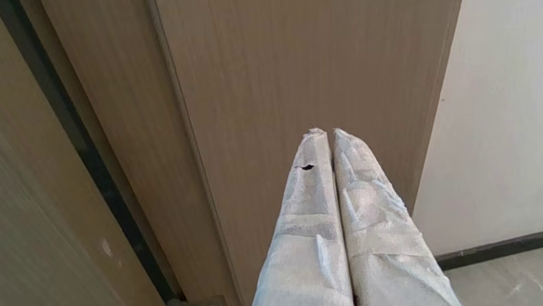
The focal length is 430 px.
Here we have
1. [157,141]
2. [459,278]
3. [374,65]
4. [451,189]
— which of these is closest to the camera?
[374,65]

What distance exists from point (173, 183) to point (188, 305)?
210 millimetres

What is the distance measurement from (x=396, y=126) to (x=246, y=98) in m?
0.122

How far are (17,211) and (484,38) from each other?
48.9cm

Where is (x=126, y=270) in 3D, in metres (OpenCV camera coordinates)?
(-0.121, 0.099, 0.367)

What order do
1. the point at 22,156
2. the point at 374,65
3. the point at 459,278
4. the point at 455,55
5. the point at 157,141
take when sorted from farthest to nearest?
the point at 459,278 > the point at 455,55 > the point at 157,141 > the point at 374,65 > the point at 22,156

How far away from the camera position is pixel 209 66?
0.921 feet

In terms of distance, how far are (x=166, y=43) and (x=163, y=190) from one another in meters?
0.147

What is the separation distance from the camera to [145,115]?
1.050ft

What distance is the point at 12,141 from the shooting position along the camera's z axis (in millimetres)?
233

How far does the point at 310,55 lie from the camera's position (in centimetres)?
28.4

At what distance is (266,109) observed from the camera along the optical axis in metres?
0.308

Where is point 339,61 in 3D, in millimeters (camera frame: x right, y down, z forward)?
(45, -60, 289)

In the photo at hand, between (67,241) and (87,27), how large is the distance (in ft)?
0.445

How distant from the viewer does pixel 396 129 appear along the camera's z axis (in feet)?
1.111

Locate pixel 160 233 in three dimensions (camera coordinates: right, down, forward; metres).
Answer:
(-0.104, 0.077, 0.414)

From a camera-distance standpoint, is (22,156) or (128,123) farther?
(128,123)

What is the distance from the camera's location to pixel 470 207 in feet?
2.386

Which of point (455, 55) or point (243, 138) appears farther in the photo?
point (455, 55)

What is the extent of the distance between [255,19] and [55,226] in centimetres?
17.8

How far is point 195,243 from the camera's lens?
1.414ft

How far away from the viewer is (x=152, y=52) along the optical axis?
0.287 meters
